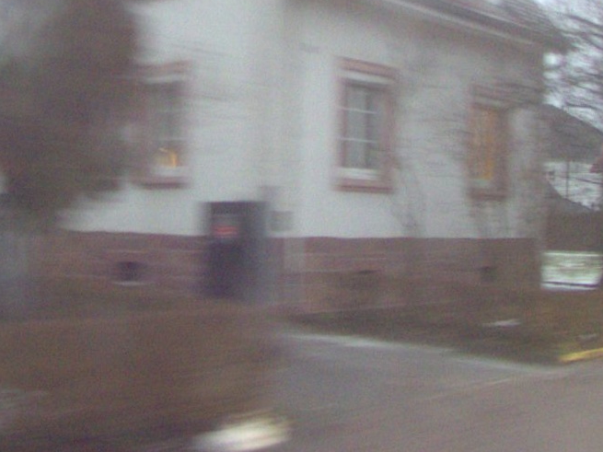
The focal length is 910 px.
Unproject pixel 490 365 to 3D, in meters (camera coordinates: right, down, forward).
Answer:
(1.75, 1.28, 9.15)

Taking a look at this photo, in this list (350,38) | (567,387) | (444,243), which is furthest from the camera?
(444,243)

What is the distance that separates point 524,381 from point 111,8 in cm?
545

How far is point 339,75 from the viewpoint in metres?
13.4

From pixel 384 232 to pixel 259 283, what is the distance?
2.69m

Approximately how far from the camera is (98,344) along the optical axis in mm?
5008

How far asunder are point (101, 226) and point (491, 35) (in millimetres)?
7428

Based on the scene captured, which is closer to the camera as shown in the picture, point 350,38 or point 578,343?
point 578,343

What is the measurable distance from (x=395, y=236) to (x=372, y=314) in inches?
123

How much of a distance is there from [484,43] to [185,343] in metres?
12.1

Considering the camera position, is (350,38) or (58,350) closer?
(58,350)

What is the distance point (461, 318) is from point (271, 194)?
302 centimetres

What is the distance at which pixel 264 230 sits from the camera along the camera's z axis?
12568 millimetres

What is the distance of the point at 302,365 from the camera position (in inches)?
338

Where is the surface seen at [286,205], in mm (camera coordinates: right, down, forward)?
(-234, -260, 12582)

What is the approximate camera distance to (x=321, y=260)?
13130mm

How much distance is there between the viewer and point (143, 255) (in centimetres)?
1422

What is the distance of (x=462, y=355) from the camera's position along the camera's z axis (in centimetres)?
974

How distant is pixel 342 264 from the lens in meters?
13.5

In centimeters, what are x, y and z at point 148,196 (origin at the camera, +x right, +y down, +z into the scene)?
(-242, -45, 1424)

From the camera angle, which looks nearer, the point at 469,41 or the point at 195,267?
the point at 195,267

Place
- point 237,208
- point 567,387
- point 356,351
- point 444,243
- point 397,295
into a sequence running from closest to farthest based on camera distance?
1. point 567,387
2. point 356,351
3. point 397,295
4. point 237,208
5. point 444,243

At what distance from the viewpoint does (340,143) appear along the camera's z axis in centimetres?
1637
